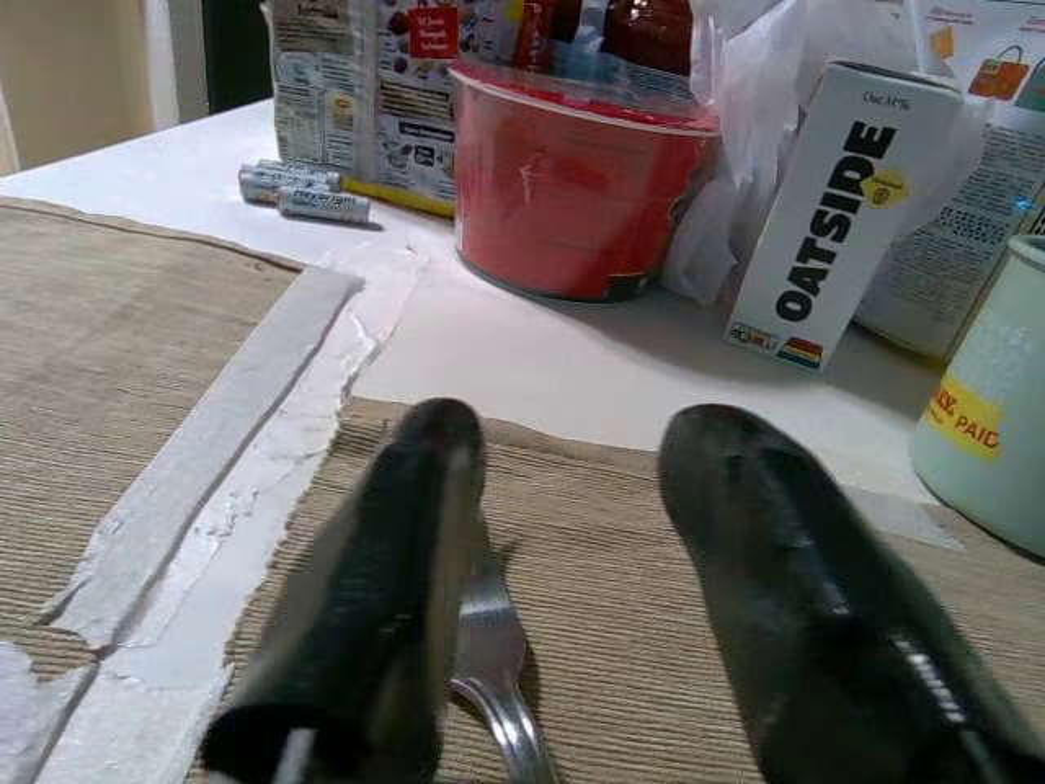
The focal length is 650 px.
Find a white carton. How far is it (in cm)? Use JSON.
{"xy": [876, 123], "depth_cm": 23.5}
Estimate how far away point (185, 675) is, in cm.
12.3
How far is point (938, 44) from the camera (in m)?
0.295
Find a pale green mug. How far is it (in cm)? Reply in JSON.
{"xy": [977, 445], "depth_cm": 20.8}
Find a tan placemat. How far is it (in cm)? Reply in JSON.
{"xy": [124, 314], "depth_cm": 22.3}
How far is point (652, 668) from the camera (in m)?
0.142
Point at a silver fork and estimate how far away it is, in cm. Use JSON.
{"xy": [492, 641], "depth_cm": 14.0}
